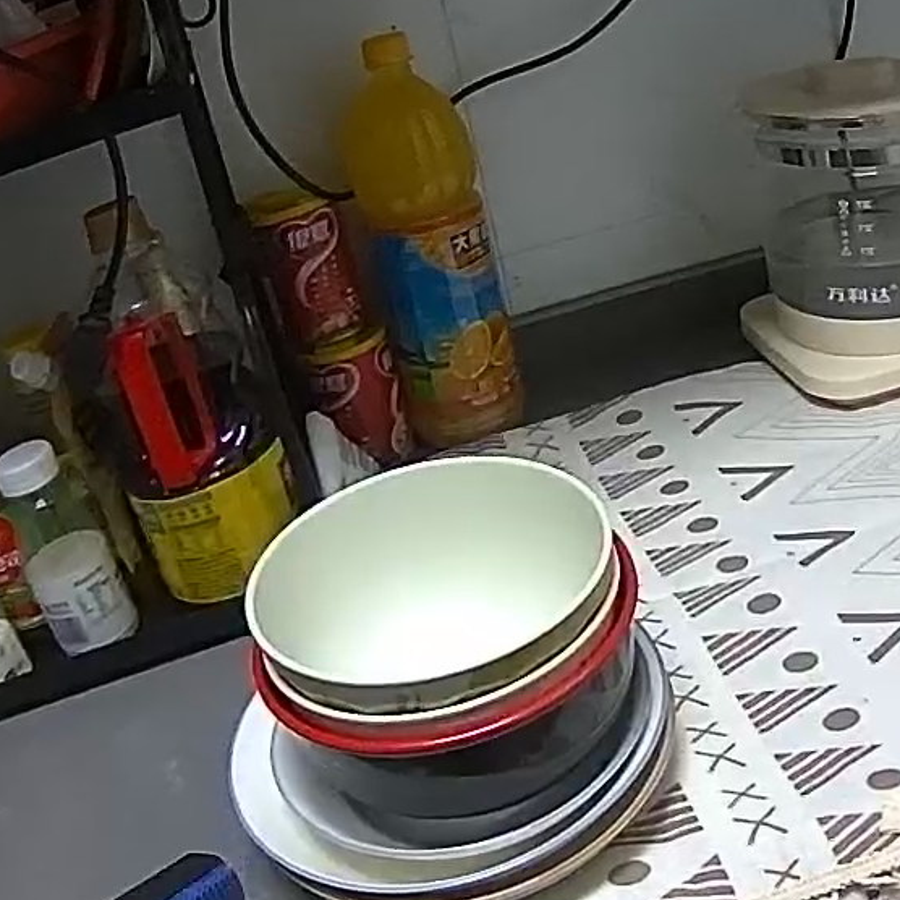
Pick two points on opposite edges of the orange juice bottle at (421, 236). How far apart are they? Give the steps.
Real size ≈ 7.3 cm
Endpoints: (371, 250), (487, 220)
Size in the image = √((487 - 371)² + (250 - 220)²) = 120 px
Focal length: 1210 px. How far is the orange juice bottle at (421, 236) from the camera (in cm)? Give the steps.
Distance from the camera = focal length · real size / size in the image = 1210 · 7.3 / 120 = 73.6 cm
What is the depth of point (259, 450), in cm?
61.9
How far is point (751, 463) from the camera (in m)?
0.71
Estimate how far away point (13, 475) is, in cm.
59.5
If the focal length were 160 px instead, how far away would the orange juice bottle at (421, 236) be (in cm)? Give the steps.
Distance from the camera = focal length · real size / size in the image = 160 · 7.3 / 120 = 9.7 cm
